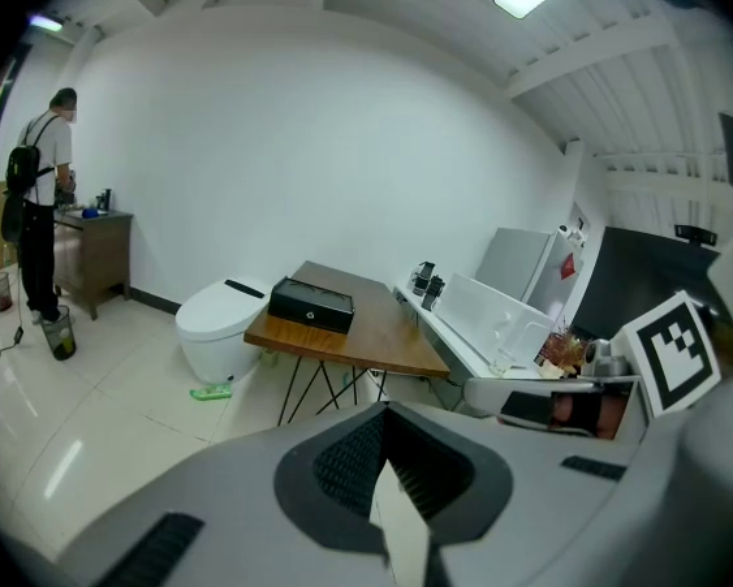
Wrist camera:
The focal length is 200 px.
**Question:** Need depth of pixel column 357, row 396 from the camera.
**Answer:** Close to 1.26m.

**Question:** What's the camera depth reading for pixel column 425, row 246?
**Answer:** About 1.38m.

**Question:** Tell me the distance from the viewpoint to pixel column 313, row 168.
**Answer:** 1.14m or so.

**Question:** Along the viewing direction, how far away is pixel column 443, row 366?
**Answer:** The camera is 0.57m from pixel column 443, row 366.

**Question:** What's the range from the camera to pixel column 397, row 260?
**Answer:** Depth: 1.39m.

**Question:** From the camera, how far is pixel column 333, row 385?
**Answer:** Somewhere near 1.29m.

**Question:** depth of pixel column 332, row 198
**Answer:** Roughly 1.21m from the viewpoint.

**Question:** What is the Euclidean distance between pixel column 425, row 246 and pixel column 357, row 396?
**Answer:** About 1.17m apart.

